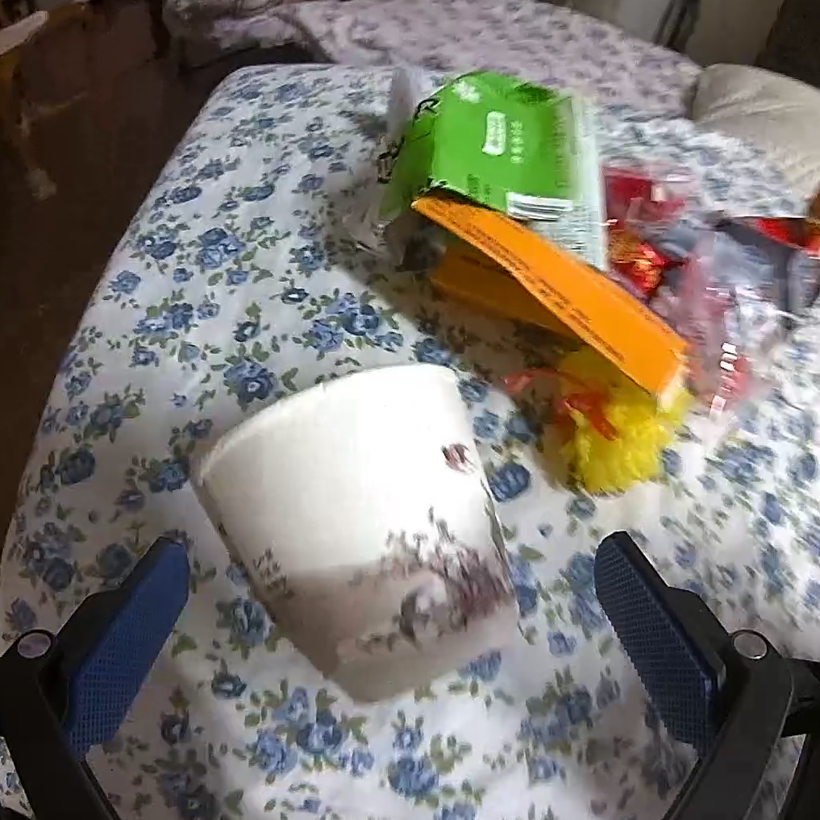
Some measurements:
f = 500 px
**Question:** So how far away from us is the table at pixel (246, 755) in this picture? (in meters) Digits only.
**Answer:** 0.125

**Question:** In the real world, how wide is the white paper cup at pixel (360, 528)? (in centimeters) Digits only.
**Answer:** 7.6

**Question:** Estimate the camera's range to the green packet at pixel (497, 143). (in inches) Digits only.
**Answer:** 6.5

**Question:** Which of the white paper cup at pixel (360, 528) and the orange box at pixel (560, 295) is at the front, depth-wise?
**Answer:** white paper cup

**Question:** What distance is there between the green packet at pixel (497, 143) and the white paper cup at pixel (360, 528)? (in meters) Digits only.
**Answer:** 0.144

